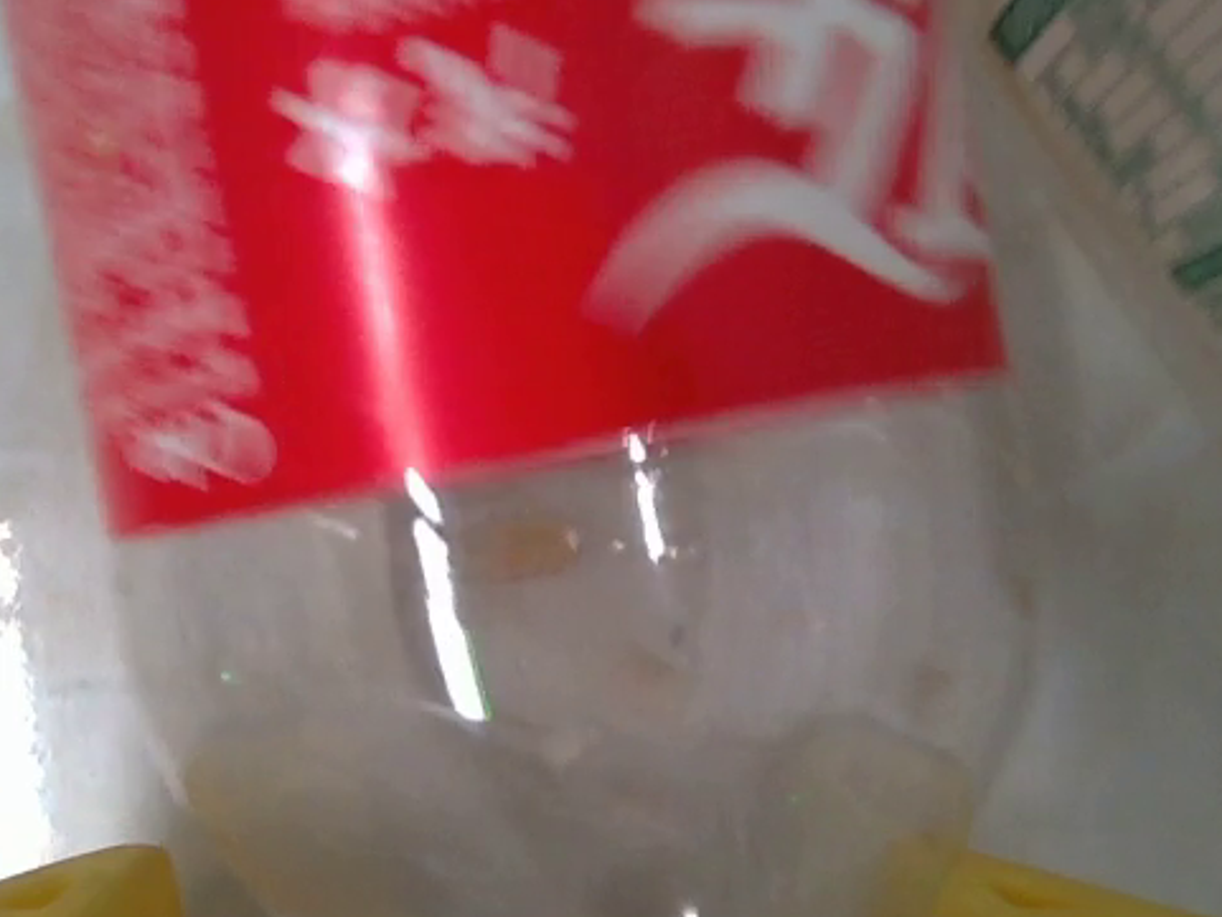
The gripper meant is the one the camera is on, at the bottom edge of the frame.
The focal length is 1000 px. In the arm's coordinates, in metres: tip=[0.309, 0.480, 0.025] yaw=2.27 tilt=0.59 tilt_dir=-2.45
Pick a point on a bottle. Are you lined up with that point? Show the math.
Bottle: at (557, 768)
Going straight down, the gripper lands at: (532, 875)
Offset right in the image ≈ 0.003 m
Offset up in the image ≈ 0.011 m
Image right, in the arm's axes = (cos(yaw), sin(yaw)) = (cos(2.27), sin(2.27)) = (-0.644, 0.765)
Image up, in the arm's axes = (-sin(yaw), cos(yaw)) = (-0.765, -0.644)
Move = offset right × image right + offset up × image up = 0.003 × (-0.644, 0.765) + 0.011 × (-0.765, -0.644) = (-0.010, -0.005) m
New position = tip + move = (0.309, 0.480) + (-0.010, -0.005) = (0.299, 0.475) m
Length of the move = √((-0.010)² + (-0.005)²) = 0.011 m
Lined up (within 0.02 m)? 0.011 < 0.02, so yes
